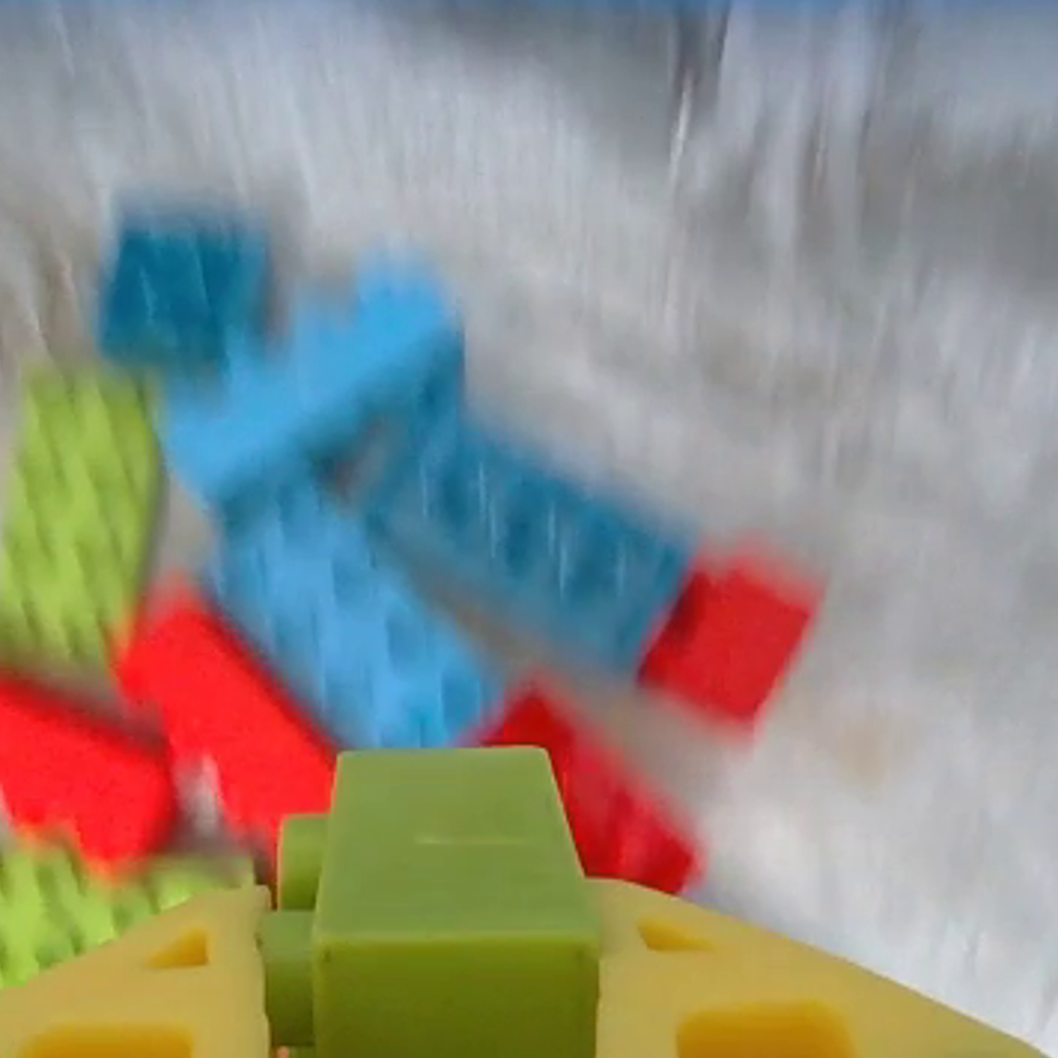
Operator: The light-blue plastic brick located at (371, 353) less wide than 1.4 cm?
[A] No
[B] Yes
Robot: [A] No
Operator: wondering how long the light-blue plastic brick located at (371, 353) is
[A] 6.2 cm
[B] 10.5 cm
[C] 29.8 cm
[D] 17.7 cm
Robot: [A] 6.2 cm
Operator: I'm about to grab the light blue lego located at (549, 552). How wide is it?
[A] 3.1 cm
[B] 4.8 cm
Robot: [A] 3.1 cm
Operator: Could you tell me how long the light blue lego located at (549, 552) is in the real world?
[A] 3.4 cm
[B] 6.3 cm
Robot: [B] 6.3 cm
